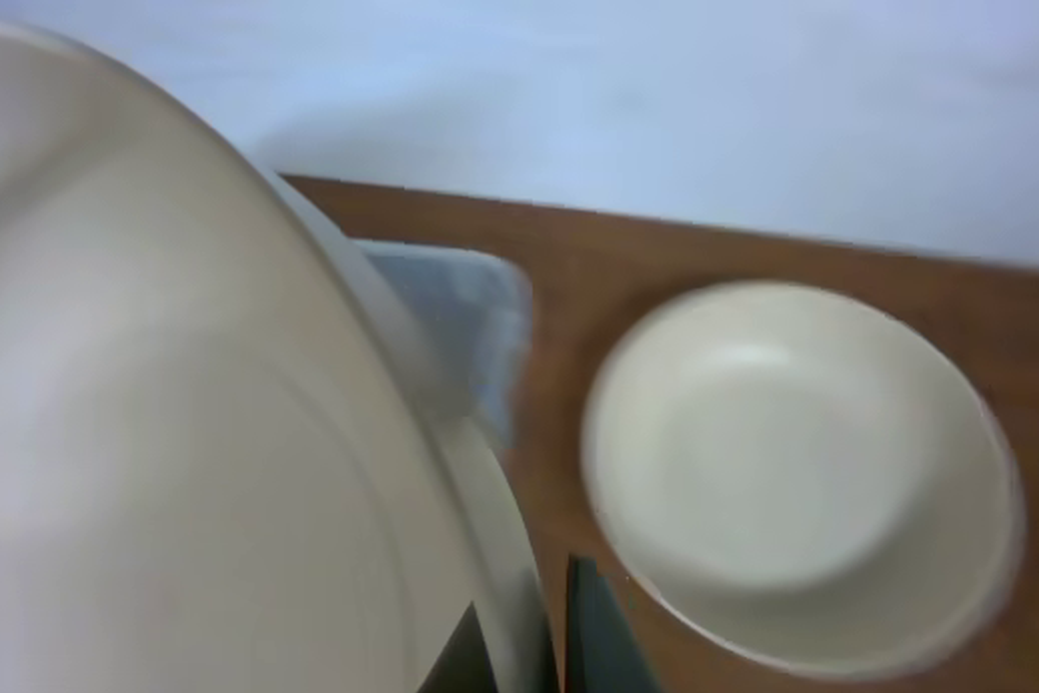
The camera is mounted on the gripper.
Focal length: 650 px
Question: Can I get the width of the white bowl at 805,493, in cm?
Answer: From the image, the width of the white bowl at 805,493 is estimated at 23.5 cm.

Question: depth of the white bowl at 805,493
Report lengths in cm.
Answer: In camera coordinates, the white bowl at 805,493 has a depth of 36.0 cm.

